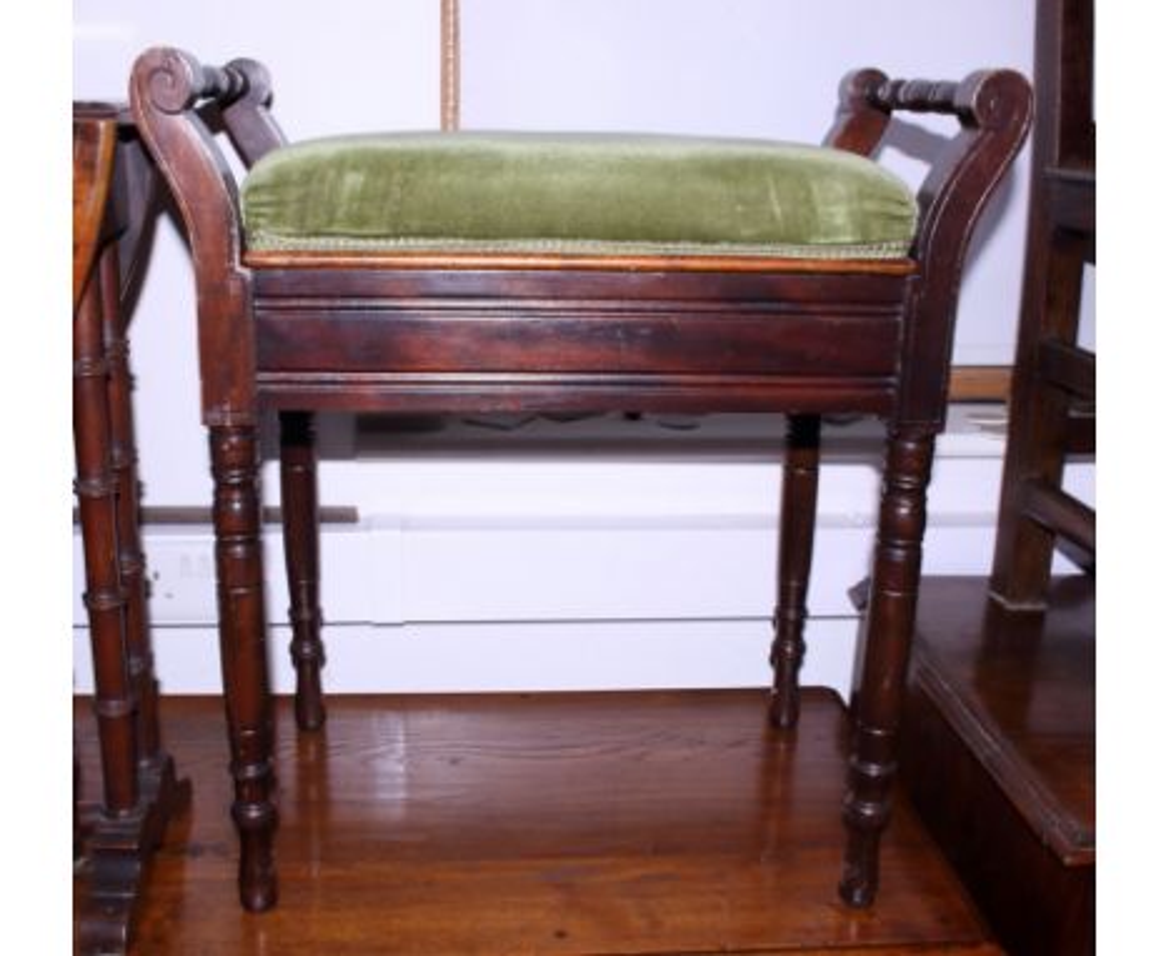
Judging from the image, the stool arm at (206, 208) is about 25 cm long.
The longest measurement of the green velvet seat cushion at (574, 198) is around 46 cm.
The span of the mahogany piano stool at (566, 334) from edge to edge is 57 cm.
